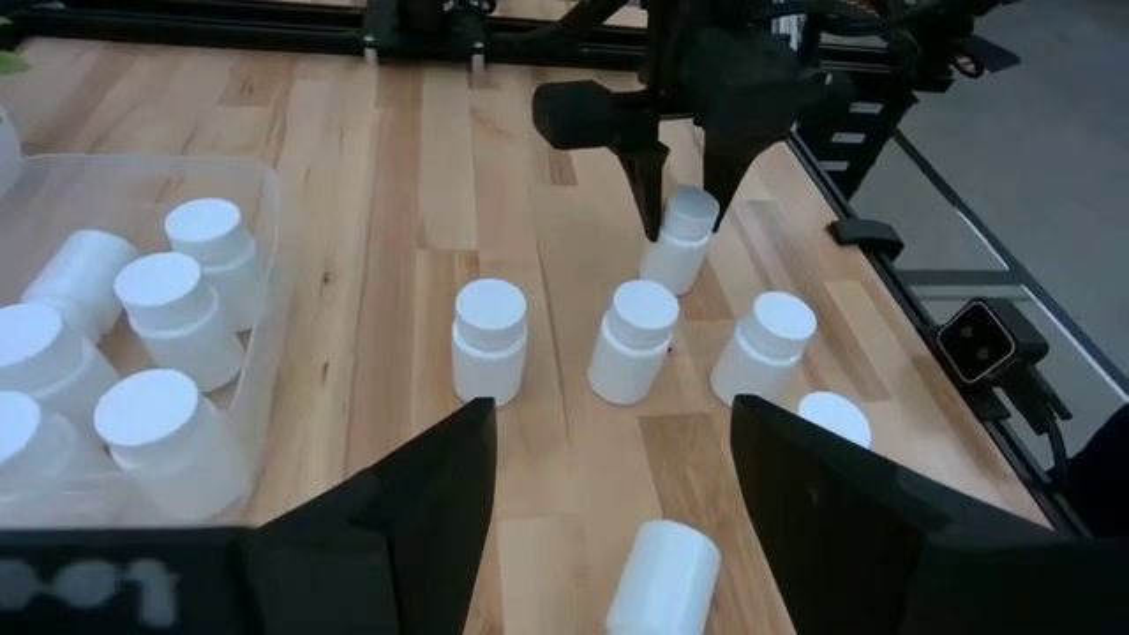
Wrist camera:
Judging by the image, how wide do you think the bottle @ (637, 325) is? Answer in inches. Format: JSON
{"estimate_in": 1.5}
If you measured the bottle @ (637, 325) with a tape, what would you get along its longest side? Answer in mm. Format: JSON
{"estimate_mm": 77}
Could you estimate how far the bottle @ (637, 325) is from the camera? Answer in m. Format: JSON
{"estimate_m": 0.296}
